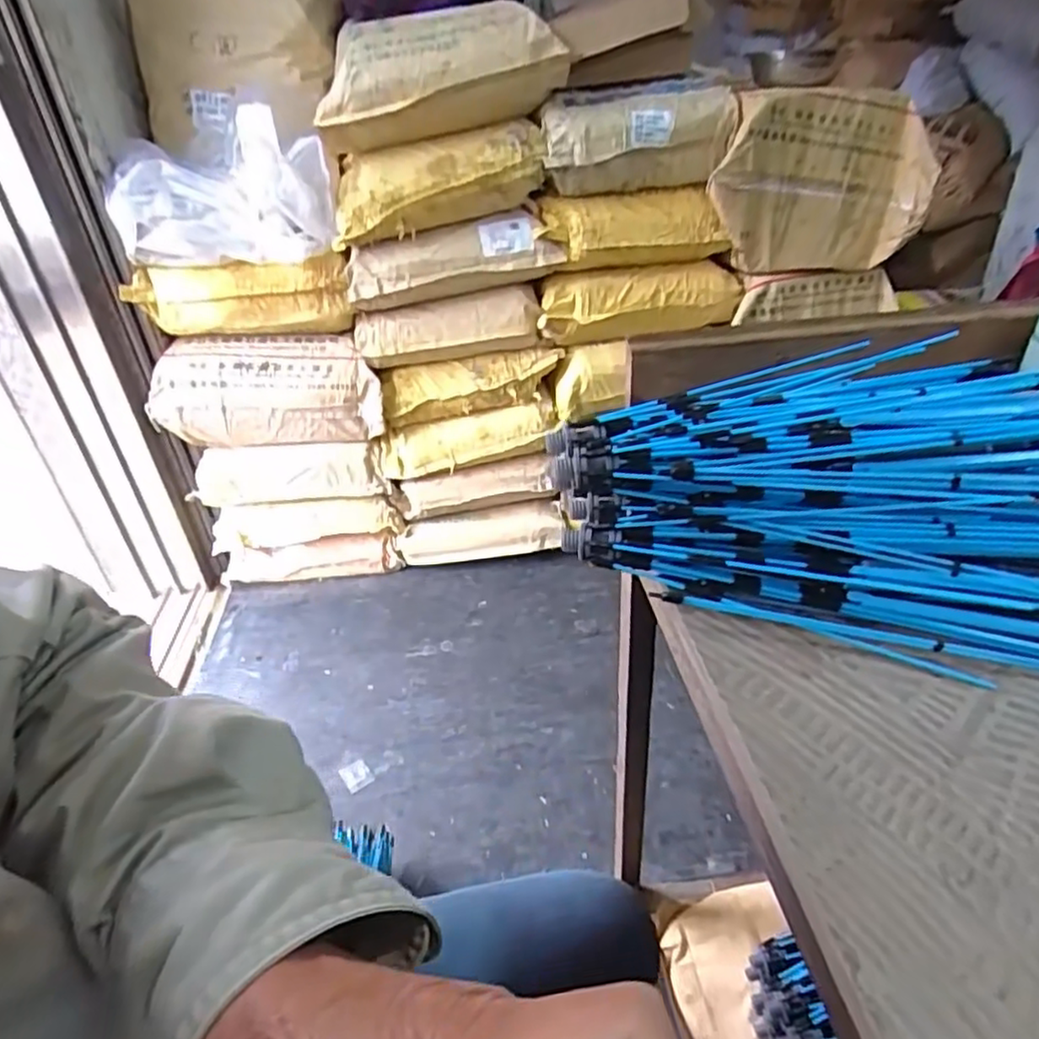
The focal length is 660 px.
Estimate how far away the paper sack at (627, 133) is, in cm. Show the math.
Edge pixels: (545, 144), (739, 121)
Actual span ~ 39.2 cm
Span in pixels = sqrt((739 - 545)**2 + (144 - 121)**2) = 195 px
Depth = focal length * actual span / span in pixels = 660 * 39.2 / 195 = 132.7 cm
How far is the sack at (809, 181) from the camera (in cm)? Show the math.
Edge pixels: (708, 179), (938, 179)
Actual span ~ 45.7 cm
Span in pixels = 938 - 708 = 230 px
Depth = focal length * actual span / span in pixels = 660 * 45.7 / 230 = 131.1 cm
